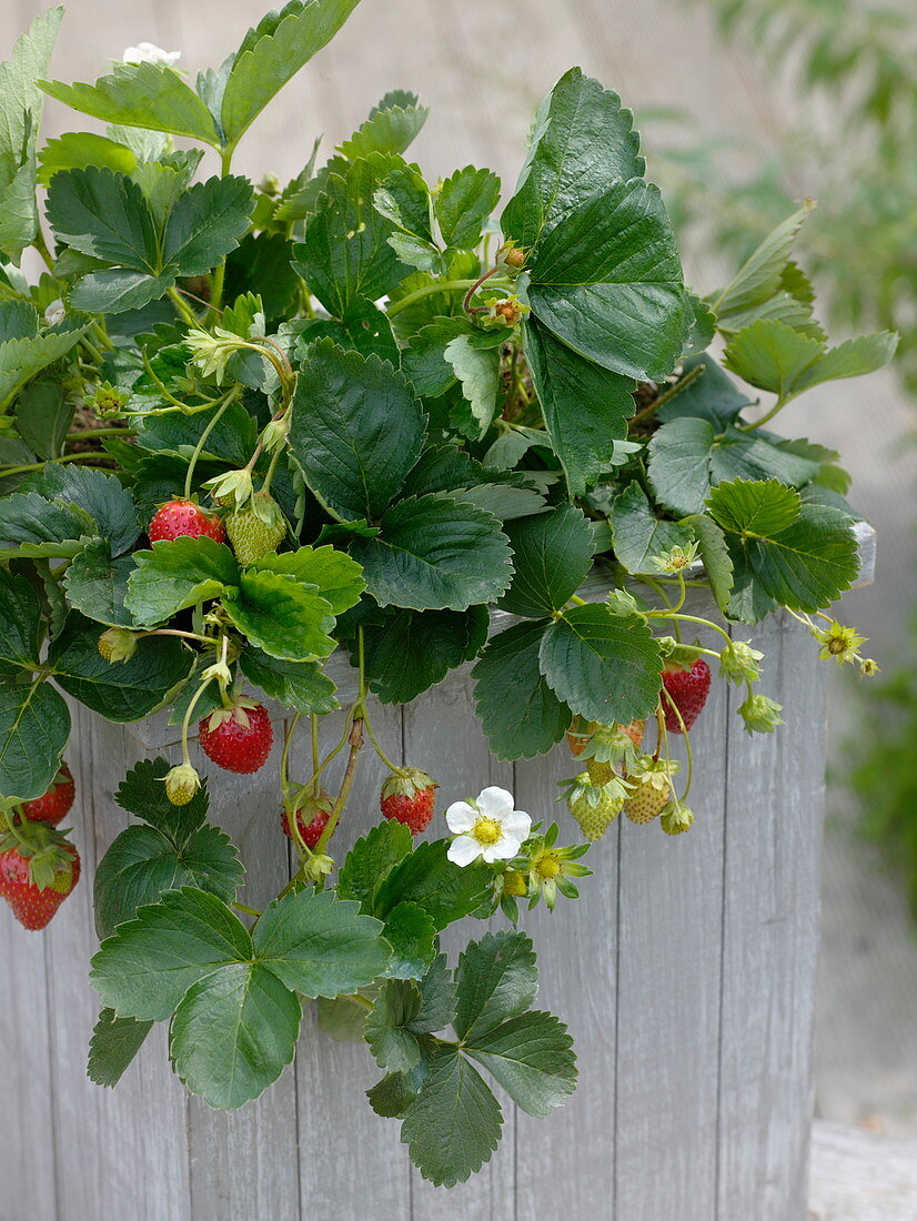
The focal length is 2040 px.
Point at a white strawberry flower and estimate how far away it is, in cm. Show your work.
Location: (486, 828)
Edges: (450, 844), (525, 814)
Apparent size = sqrt((525 - 450)^2 + (844 - 814)^2) = 81 px
Real size: about 2.6 cm
Depth = focal length * real size / apparent size = 2040 * 2.6 / 81 = 65.5 cm
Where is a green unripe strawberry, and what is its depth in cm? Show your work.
Location: (255, 528)
Edges: (240, 562), (271, 497)
Apparent size = sqrt((271 - 240)^2 + (562 - 497)^2) = 72 px
Real size: about 2.2 cm
Depth = focal length * real size / apparent size = 2040 * 2.2 / 72 = 62.3 cm
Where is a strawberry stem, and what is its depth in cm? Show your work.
Location: (205, 436)
Edges: (184, 498), (233, 386)
Apparent size = sqrt((233 - 184)^2 + (498 - 386)^2) = 122 px
Real size: about 3.8 cm
Depth = focal length * real size / apparent size = 2040 * 3.8 / 122 = 63.5 cm
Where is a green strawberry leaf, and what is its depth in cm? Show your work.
Location: (614, 281)
Edges: (595, 191), (632, 376)
Apparent size = sqrt((632 - 595)^2 + (376 - 191)^2) = 189 px
Real size: about 6.0 cm
Depth = focal length * real size / apparent size = 2040 * 6.0 / 189 = 64.8 cm
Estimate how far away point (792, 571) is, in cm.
71.5
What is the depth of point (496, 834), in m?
0.651
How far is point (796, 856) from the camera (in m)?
0.860
